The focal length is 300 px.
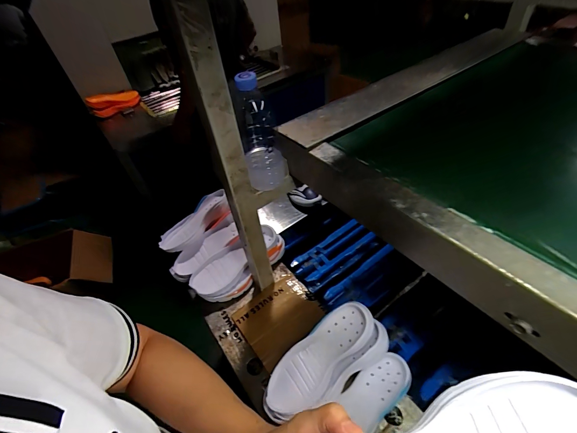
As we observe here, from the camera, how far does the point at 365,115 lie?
533 mm

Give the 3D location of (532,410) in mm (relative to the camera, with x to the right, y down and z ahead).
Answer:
(170, 136, 211)

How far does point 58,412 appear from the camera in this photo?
16.8 cm

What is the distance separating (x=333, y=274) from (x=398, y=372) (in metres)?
0.444

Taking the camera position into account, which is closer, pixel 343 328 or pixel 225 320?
pixel 343 328

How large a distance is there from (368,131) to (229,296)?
0.488 m

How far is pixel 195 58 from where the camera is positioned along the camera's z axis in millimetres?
364

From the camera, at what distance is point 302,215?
2.950ft

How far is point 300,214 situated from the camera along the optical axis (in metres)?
0.903

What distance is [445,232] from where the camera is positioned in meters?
0.341

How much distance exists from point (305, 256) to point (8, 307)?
708 mm

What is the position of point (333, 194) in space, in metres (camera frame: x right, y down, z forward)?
(0.071, -0.034, 0.477)

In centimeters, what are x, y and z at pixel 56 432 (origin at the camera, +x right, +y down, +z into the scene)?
(-12.5, 11.6, 16.3)

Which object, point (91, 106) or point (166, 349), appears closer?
point (166, 349)

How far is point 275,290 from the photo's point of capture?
2.402 feet

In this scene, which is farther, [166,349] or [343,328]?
[343,328]

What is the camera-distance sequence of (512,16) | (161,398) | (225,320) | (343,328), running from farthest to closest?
(512,16) > (225,320) > (343,328) > (161,398)

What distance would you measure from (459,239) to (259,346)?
47.5 centimetres

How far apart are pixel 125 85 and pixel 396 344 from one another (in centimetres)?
179.8

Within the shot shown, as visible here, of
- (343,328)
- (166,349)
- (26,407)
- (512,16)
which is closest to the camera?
(26,407)

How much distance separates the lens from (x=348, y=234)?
0.910 meters

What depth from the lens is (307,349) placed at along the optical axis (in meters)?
0.572

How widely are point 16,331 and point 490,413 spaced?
32.9 cm
